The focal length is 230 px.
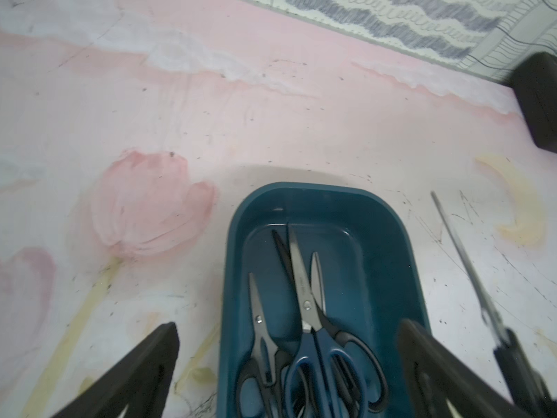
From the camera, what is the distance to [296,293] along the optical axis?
233mm

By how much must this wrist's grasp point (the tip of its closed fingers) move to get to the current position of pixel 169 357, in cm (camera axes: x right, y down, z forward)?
(-4.6, 0.5, -0.2)

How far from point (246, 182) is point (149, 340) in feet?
0.65

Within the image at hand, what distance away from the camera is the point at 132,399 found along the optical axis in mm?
75

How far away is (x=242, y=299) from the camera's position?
22.6 centimetres

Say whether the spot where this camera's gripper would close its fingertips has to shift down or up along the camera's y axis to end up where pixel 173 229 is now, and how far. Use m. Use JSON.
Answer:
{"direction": "up", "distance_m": 0.030}

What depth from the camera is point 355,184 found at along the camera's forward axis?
0.997 feet

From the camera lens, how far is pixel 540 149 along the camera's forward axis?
42.6cm

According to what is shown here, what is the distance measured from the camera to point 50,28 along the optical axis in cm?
28.1

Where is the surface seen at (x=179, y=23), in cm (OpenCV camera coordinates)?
(-13.7, -24.2, 32.7)

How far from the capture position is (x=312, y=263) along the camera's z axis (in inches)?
9.90

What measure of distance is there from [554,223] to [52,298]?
2.153 ft

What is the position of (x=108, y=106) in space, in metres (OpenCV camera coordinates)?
(-0.187, -0.107, 0.265)

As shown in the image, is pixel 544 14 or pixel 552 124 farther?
pixel 552 124

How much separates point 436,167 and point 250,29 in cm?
34.8

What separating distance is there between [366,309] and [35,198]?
0.33 m

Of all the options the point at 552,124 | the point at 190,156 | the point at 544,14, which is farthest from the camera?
the point at 552,124

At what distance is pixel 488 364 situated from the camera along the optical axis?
257 millimetres

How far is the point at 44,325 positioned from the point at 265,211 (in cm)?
19.3

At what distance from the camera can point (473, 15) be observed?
37.8cm

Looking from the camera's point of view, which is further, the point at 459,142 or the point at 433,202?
the point at 459,142

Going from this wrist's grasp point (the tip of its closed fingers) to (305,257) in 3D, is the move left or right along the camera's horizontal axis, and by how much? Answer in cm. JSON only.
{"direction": "right", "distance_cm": 2.6}

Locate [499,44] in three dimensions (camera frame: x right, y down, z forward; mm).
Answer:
(417, -291, 417)

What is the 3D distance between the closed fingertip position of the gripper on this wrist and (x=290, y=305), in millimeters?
146

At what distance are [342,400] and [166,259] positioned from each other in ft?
0.63

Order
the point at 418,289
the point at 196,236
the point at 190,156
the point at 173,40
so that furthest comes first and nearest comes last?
the point at 173,40, the point at 190,156, the point at 196,236, the point at 418,289

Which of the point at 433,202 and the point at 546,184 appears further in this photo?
the point at 546,184
